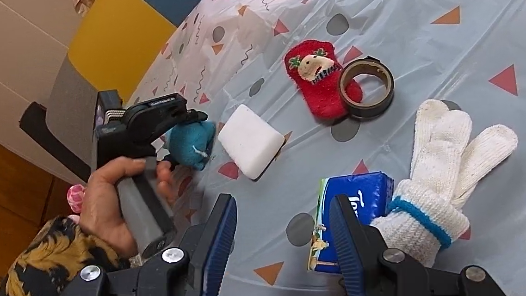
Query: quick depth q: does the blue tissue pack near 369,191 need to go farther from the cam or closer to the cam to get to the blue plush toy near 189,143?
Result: Farther
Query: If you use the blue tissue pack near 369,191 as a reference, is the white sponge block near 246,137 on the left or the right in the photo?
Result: Left
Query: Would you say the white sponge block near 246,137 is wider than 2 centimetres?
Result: Yes
